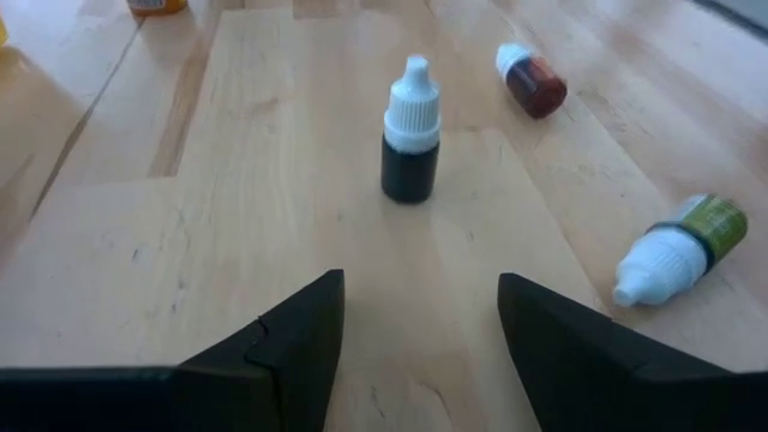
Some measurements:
Q: distance from fingertips to the green-labelled dropper bottle at (678,245)? I need it in inches.
A: 2.8
Q: How far forward, along the gripper's axis, is the upright dark dropper bottle at (411,133) from the tips of the jaws? I need it in inches.
A: 0.8
Q: In its own camera frame, must the tool tip rise or drop to point straight at the red-brown dropper bottle at (531,82)?
A: up
Q: Whether the red-brown dropper bottle at (531,82) is to the gripper's right. (Y/N)
A: Y
